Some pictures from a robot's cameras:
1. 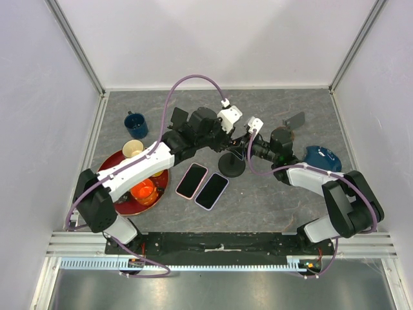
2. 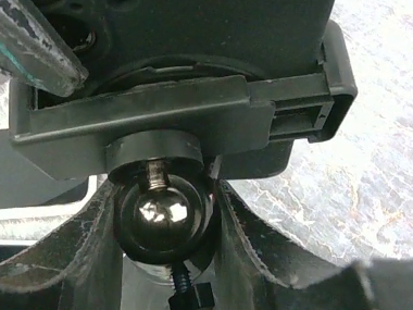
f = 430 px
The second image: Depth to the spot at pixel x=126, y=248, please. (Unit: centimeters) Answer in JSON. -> {"answer_cm": 11.1}
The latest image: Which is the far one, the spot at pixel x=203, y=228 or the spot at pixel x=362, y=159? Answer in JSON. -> {"answer": "spot at pixel x=362, y=159"}
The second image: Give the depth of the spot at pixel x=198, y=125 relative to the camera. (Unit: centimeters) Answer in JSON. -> {"answer_cm": 11.3}
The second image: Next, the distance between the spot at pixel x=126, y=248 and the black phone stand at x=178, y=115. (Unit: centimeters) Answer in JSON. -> {"answer_cm": 3.7}
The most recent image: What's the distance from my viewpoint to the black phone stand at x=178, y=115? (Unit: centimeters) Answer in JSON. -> {"answer_cm": 10.7}
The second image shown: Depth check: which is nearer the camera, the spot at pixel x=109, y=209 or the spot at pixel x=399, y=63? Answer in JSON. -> {"answer": "spot at pixel x=109, y=209"}
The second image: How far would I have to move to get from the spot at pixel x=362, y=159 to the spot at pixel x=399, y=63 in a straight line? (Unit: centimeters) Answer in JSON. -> {"answer_cm": 10.1}
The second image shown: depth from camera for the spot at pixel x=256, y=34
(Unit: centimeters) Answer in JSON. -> {"answer_cm": 9.5}
